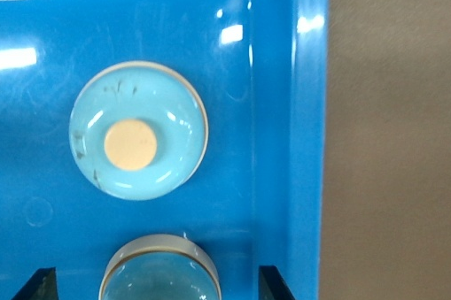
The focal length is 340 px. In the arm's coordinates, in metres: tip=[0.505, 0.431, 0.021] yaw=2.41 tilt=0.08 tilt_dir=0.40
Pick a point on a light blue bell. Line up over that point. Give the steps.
Light blue bell: pixel (160, 297)
Spot straight below the gripper: (157, 272)
Error right in the image ≈ 0.003 m
Error up in the image ≈ -0.003 m
Image right, in the arm's axes = (cos(yaw), sin(yaw)) = (cos(2.41), sin(2.41)) = (-0.744, 0.668)
Image up, in the arm's axes = (-sin(yaw), cos(yaw)) = (-0.668, -0.744)
Move = error right × image right + error up × image up = 0.003 × (-0.744, 0.668) + (-0.003) × (-0.668, -0.744) = (0.000, 0.004) m
Target = tip + move = (0.505, 0.431) + (0.000, 0.004) = (0.505, 0.435) m
Length of the move = √(0.000² + 0.004²) = 0.004 m
Already lined up (within 0.02 m)? 0.004 < 0.02, so yes
